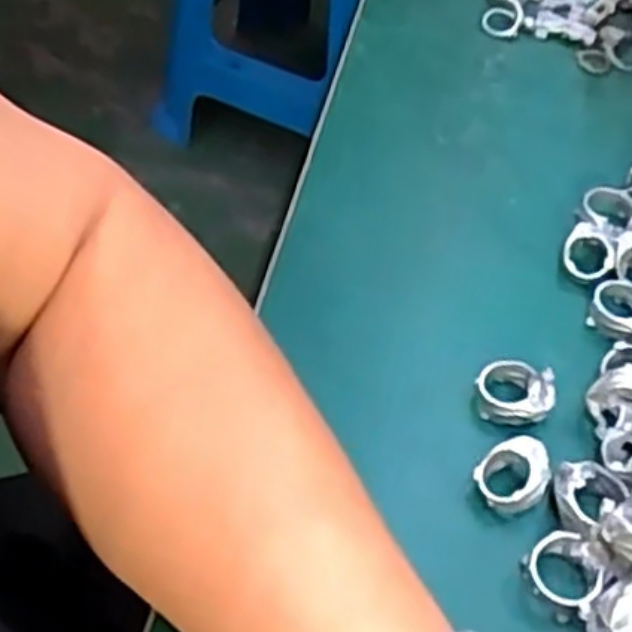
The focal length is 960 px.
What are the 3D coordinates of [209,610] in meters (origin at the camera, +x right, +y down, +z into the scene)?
(-0.030, 0.082, 0.279)

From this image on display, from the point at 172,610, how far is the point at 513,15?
386mm

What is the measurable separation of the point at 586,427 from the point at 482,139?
16.7 centimetres

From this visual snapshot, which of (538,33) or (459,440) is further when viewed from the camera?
(538,33)

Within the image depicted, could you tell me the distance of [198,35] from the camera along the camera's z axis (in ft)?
4.511

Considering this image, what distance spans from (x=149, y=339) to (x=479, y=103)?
264 millimetres

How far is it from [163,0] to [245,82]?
438 millimetres

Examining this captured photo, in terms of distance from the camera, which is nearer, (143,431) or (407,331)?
(143,431)

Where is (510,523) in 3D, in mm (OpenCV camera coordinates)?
(70, 74, 348)

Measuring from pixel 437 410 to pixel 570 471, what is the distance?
59 millimetres

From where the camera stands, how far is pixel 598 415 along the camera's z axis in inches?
14.74

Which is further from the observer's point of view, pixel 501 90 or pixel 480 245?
pixel 501 90

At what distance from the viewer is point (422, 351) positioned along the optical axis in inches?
15.87

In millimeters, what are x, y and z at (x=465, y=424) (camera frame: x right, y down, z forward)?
(59, 42, 375)

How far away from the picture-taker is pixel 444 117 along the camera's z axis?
47.8cm

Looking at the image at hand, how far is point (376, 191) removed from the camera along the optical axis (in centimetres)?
45.3

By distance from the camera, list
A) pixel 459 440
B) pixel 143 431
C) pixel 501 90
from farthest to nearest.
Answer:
pixel 501 90 → pixel 459 440 → pixel 143 431

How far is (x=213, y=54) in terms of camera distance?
4.531 ft

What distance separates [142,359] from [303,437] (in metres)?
0.054

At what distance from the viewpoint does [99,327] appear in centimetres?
29.6

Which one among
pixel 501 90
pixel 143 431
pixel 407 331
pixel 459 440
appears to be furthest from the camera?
pixel 501 90

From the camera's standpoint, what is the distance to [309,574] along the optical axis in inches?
10.46

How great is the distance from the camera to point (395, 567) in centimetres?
27.7
